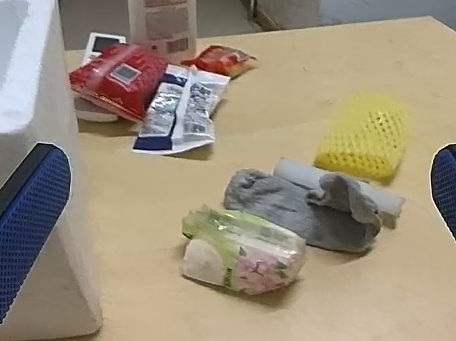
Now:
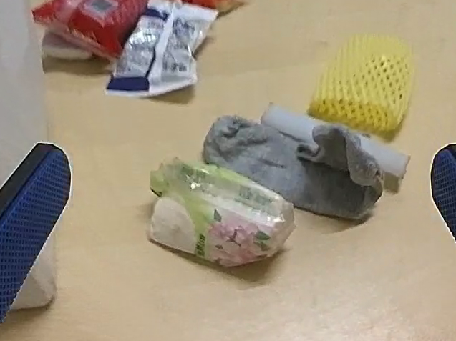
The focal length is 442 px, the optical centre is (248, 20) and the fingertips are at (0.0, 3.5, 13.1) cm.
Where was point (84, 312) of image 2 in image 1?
[130, 337]
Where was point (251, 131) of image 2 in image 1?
[266, 182]
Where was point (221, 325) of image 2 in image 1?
out of view
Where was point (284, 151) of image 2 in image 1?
[295, 198]
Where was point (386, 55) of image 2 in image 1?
[382, 111]
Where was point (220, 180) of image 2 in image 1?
[243, 222]
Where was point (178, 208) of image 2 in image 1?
[208, 247]
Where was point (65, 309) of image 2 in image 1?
[113, 335]
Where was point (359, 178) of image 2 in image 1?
[360, 216]
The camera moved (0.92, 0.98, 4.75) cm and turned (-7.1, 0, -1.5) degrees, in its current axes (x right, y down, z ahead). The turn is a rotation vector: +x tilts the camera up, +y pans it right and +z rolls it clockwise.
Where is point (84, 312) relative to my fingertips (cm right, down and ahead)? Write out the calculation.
Same point in image 1: (130, 337)
Lens distortion: too large to triangulate
Estimated depth ≈ 17.9 cm
Right of the camera ≈ -8.4 cm
Down from the camera ≈ 15.0 cm
From the fingertips = (right, down, depth) - fingertips = (-8.4, 15.0, 17.9) - (0.0, 3.5, 13.1) = (-8.4, 11.5, 4.8) cm
Between the fingers? no
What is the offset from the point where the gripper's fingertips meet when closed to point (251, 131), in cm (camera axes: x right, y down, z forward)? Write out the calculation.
Same point in image 1: (266, 182)
Lens distortion: too large to triangulate
Estimated depth ≈ 28.4 cm
Right of the camera ≈ 0.2 cm
Down from the camera ≈ 7.3 cm
From the fingertips = (right, down, depth) - fingertips = (0.2, 7.3, 28.4) - (0.0, 3.5, 13.1) = (0.2, 3.8, 15.3) cm
Between the fingers? no
